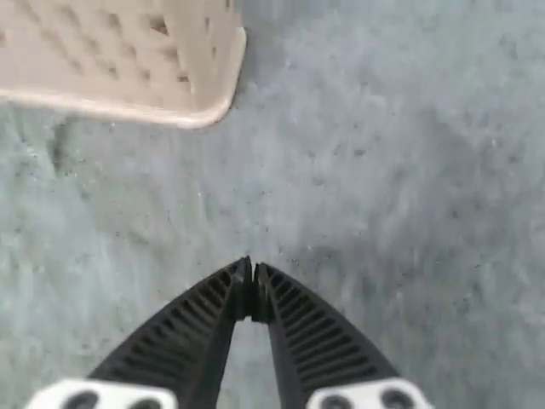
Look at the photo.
Operator: Ranking the point at x=355, y=79 and the point at x=378, y=311 by distance from the camera, which comes out farther?
Robot: The point at x=355, y=79
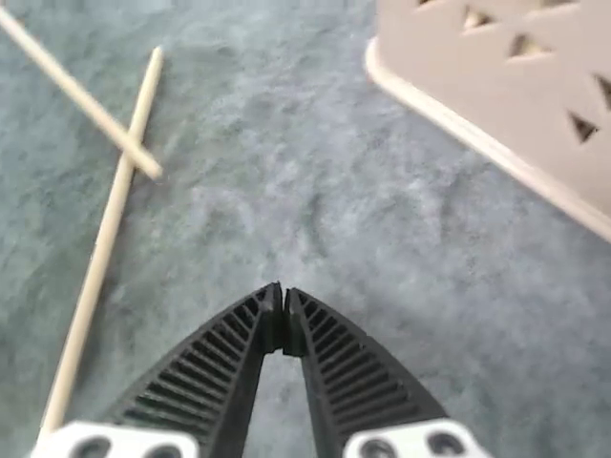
Operator: Ranking the point at x=394, y=426 and the point at x=68, y=169 by distance from the camera, which comes out farther?
Robot: The point at x=68, y=169
